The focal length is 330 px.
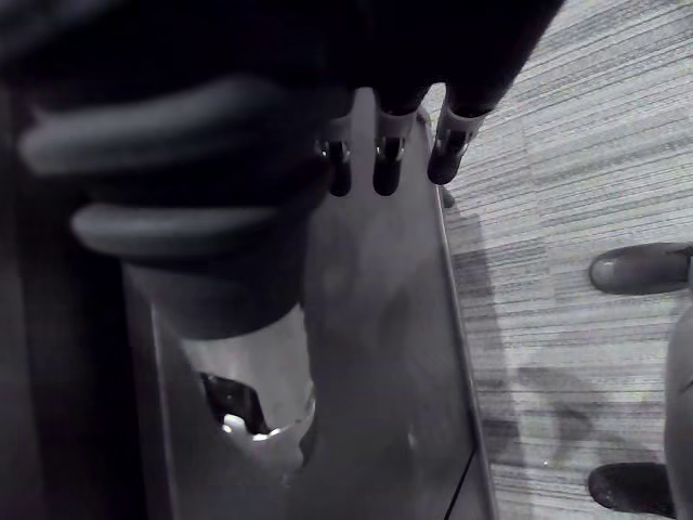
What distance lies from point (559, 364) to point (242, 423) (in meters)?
0.631

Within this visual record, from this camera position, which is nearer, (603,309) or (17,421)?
(17,421)

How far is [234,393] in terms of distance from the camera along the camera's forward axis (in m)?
0.068

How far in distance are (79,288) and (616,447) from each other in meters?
0.707

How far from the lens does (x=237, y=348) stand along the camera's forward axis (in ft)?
0.212

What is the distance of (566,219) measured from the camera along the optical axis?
55.5 cm

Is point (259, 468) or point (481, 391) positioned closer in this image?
point (259, 468)

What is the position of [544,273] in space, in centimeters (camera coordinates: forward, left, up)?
(56.7, -36.0, -0.4)

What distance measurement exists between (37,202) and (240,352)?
6.3 cm

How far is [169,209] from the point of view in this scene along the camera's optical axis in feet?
0.165

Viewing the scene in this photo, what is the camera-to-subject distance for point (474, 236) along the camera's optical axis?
63.5cm

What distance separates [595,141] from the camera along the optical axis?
1.772 feet

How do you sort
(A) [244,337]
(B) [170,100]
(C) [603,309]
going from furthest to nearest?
(C) [603,309] → (A) [244,337] → (B) [170,100]

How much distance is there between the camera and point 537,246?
575mm

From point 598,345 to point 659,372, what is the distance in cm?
8.3

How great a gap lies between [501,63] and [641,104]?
671 mm

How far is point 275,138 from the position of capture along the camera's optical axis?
0.167ft

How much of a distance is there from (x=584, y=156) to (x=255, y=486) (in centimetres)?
67.9

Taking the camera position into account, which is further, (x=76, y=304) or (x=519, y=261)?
(x=519, y=261)

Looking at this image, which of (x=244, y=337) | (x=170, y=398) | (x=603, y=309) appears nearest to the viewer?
(x=244, y=337)

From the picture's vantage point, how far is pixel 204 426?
0.316ft

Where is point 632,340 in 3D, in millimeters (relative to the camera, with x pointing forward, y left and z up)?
(497, -456, -107)

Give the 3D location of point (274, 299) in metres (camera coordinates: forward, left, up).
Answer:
(0.065, 0.013, -0.006)
